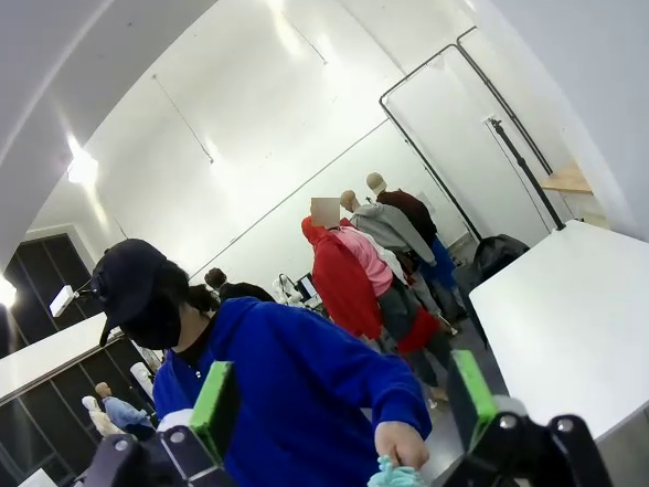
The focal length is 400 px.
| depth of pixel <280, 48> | 524 cm |
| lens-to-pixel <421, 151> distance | 329 cm |
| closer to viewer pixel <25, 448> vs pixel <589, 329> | Pixel <589, 329> |
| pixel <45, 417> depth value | 501 cm |
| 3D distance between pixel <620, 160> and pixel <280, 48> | 515 cm |
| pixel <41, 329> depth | 537 cm |
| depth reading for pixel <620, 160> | 105 cm |
